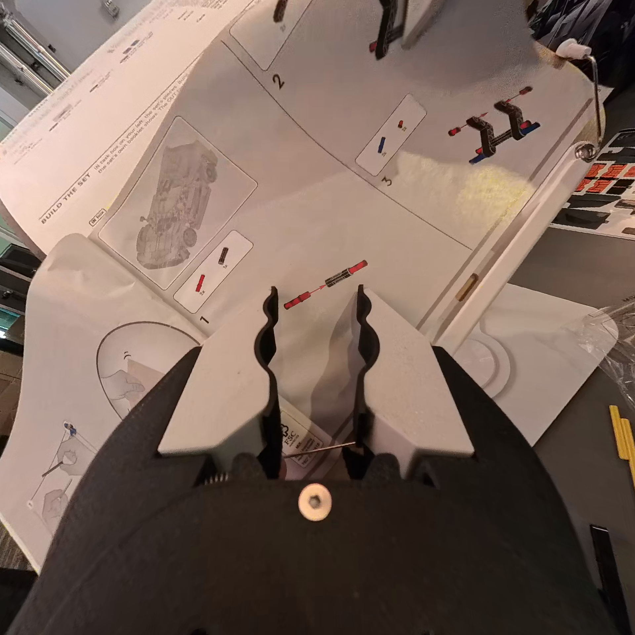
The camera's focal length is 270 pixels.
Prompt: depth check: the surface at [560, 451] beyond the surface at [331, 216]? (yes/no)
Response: Yes.

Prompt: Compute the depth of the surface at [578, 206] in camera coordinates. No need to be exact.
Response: 0.32m.

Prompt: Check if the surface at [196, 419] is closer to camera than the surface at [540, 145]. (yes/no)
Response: Yes.

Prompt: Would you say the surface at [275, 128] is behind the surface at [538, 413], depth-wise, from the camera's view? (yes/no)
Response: No.

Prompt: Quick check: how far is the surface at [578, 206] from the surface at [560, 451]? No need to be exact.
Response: 0.28m.

